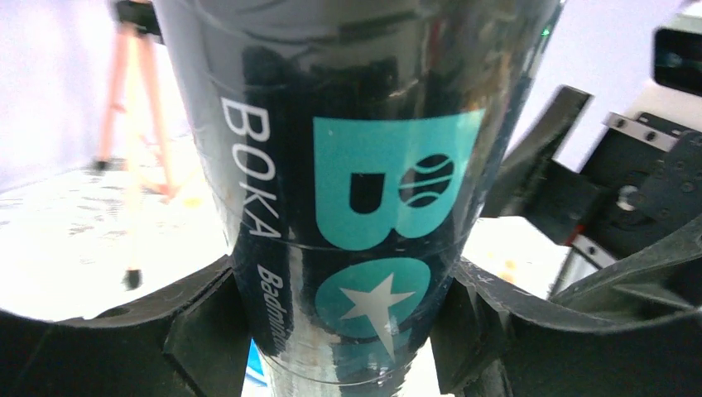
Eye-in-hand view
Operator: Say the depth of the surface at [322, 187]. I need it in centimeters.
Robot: 6.0
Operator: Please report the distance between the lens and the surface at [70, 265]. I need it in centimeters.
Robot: 46.1
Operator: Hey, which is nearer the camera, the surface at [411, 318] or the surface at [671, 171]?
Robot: surface at [411, 318]
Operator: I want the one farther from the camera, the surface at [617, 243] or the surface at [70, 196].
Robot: surface at [70, 196]
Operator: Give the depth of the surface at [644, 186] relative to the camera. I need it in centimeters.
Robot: 21.1
